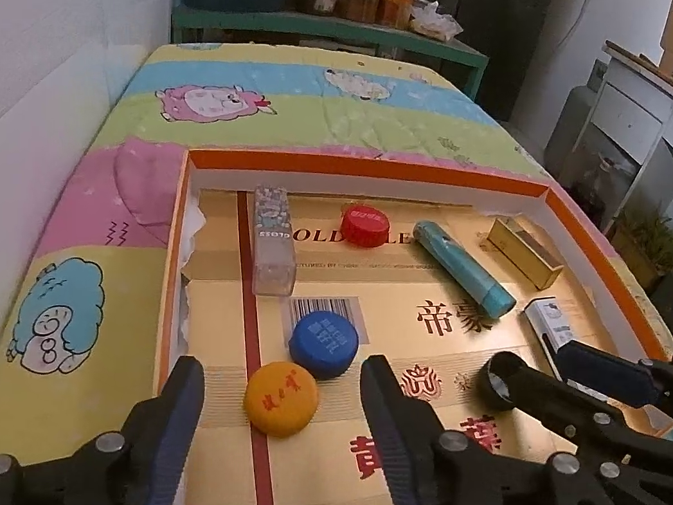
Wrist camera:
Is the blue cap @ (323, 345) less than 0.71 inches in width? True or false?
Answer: false
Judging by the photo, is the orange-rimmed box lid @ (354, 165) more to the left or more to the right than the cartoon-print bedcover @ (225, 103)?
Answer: right
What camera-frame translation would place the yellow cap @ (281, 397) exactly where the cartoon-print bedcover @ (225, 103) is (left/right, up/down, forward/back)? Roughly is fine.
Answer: 2 inches left / 9 inches up / 9 inches forward
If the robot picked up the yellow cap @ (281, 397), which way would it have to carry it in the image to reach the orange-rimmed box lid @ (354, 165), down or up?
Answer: up
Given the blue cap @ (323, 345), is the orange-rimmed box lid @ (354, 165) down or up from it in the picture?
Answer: up
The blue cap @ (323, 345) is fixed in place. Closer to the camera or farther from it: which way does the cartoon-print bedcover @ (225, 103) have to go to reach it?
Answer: closer
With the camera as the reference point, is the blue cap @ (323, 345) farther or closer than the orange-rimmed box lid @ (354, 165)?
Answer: closer
